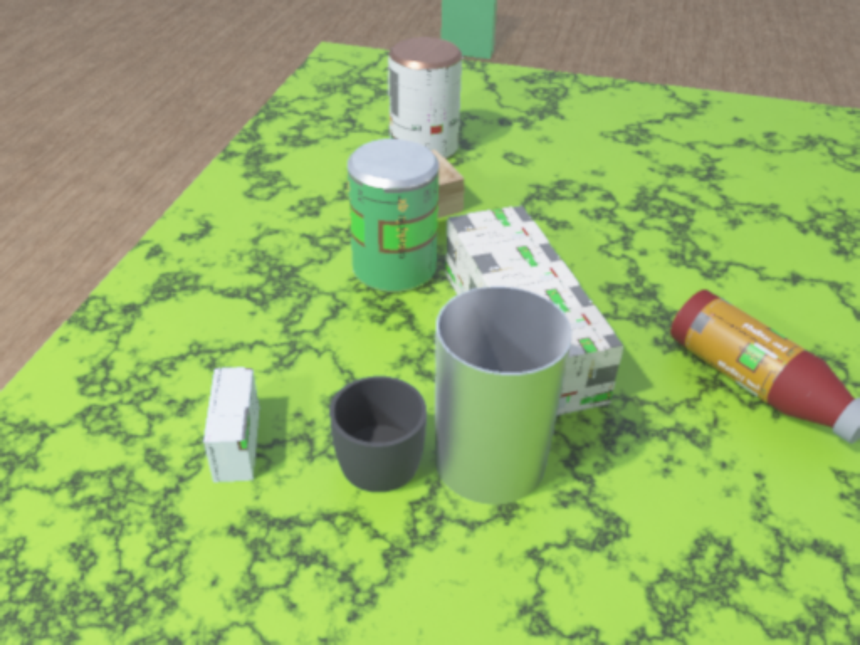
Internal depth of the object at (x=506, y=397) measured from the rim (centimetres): 11.8 cm
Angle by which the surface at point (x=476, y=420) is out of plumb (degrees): 1°
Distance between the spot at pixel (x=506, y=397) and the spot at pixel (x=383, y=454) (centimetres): 9.2 cm
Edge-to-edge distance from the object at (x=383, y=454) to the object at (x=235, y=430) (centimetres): 5.4 cm
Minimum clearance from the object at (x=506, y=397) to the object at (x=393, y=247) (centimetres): 15.1 cm
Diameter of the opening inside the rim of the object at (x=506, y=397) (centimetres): 7.8 cm
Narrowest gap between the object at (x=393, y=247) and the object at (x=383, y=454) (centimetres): 15.1 cm
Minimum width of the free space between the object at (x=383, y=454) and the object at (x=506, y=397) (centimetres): 0.5 cm
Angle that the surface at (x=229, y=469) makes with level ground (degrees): 90°
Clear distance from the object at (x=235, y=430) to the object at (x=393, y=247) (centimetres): 15.8 cm
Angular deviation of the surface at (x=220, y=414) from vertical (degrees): 90°
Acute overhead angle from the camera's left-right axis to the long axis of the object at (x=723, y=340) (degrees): 52°
